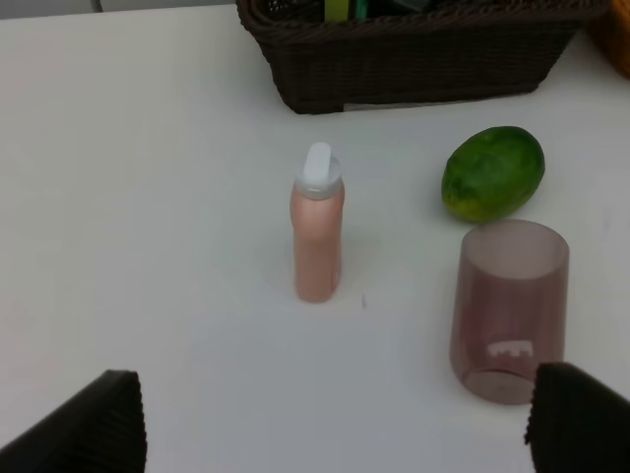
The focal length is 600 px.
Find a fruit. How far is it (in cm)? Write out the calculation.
Location: (492, 173)
Endpoints: (452, 214), (531, 135)
Apparent size = sqrt((531 - 452)^2 + (214 - 135)^2) = 112 px
Real size ≈ 7.7 cm
Depth = focal length * real size / apparent size = 600 * 7.7 / 112 = 41.2 cm
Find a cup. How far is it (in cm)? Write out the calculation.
Location: (508, 310)
Endpoints: (501, 403), (520, 220)
Apparent size = sqrt((520 - 501)^2 + (403 - 220)^2) = 184 px
Real size ≈ 10.9 cm
Depth = focal length * real size / apparent size = 600 * 10.9 / 184 = 35.5 cm
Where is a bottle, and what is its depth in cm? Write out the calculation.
Location: (317, 237)
Endpoints: (291, 220), (341, 223)
Apparent size = sqrt((341 - 291)^2 + (223 - 220)^2) = 50 px
Real size ≈ 3.0 cm
Depth = focal length * real size / apparent size = 600 * 3.0 / 50 = 36.0 cm
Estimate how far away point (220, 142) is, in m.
0.514
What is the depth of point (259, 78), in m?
0.567
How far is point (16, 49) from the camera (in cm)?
60.8
